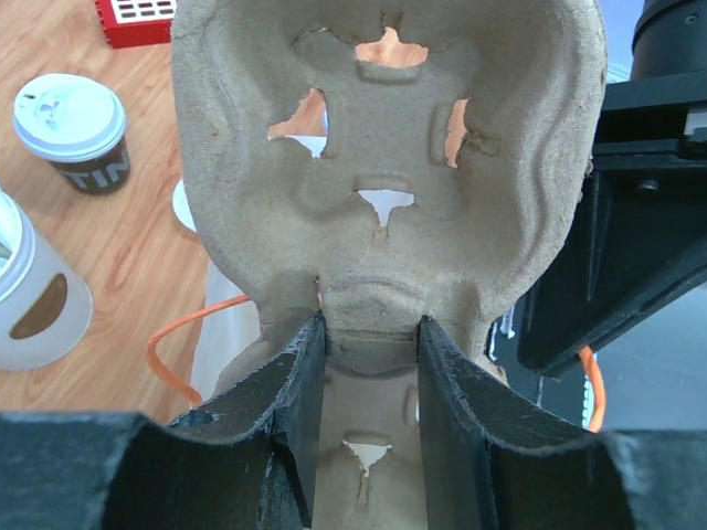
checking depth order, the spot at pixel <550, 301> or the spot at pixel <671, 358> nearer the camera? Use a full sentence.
Of the spot at pixel <550, 301> and the spot at pixel <671, 358>, the shallower in depth is the spot at pixel <550, 301>.
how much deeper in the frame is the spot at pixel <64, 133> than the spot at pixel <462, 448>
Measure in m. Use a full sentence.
How much farther the spot at pixel <64, 133> is than the spot at pixel <462, 448> from the camera: 0.37 meters.
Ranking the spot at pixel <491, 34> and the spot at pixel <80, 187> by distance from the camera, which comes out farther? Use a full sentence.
Depth comparison of the spot at pixel <491, 34> and the spot at pixel <80, 187>: the farther is the spot at pixel <80, 187>.
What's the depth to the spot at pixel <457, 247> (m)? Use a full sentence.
The z-distance from the camera to the spot at pixel <457, 247> is 0.14 meters.
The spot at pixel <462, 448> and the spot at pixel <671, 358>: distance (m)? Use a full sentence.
The spot at pixel <671, 358> lies at a distance from the spot at pixel <462, 448> of about 0.62 meters.
